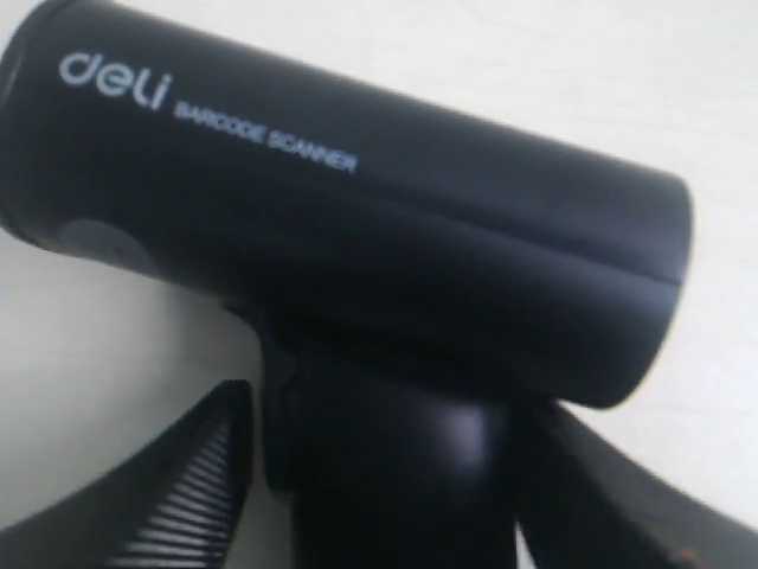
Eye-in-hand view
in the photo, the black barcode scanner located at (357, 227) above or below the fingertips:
above
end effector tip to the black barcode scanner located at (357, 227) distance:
5.1 centimeters
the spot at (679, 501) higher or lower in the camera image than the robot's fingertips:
lower
